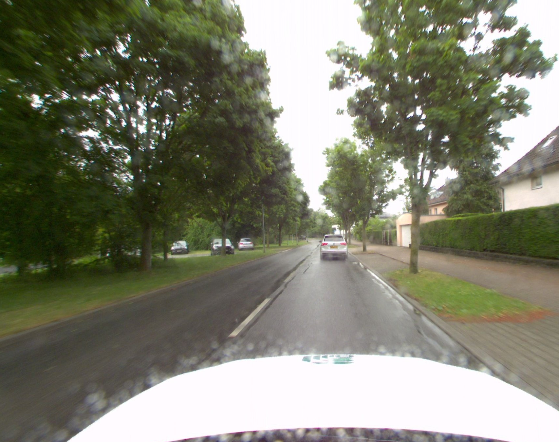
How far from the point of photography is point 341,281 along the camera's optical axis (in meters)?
10.4

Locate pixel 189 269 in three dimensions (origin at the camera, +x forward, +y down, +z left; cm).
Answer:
(1537, 225, 404)

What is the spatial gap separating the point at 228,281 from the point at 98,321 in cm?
522

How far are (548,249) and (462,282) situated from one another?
178 inches

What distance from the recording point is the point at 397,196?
928 inches

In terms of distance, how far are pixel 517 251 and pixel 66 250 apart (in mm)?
18545

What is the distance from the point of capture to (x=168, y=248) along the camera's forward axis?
18815mm

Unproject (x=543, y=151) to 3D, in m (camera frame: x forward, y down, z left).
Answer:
(18.45, -4.45, -17.02)

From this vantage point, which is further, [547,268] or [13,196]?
[13,196]

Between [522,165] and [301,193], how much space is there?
3332 cm

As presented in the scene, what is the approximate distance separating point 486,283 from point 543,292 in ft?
5.33

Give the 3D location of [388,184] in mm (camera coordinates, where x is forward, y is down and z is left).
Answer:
(24253, -2838, -8694)

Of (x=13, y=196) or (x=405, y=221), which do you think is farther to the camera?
(x=405, y=221)

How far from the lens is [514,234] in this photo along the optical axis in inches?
453

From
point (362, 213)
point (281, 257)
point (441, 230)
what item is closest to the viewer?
point (441, 230)

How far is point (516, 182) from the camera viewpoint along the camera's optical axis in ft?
65.5

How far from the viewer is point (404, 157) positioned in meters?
11.0

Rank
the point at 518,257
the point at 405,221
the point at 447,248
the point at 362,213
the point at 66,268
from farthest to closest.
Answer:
the point at 405,221 > the point at 362,213 > the point at 447,248 > the point at 66,268 > the point at 518,257

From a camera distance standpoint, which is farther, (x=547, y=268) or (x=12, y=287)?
(x=12, y=287)

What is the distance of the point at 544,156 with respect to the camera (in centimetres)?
1758

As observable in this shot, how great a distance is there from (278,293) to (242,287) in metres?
1.70

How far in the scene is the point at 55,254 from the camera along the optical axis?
14.5 m

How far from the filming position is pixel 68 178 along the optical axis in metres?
12.3
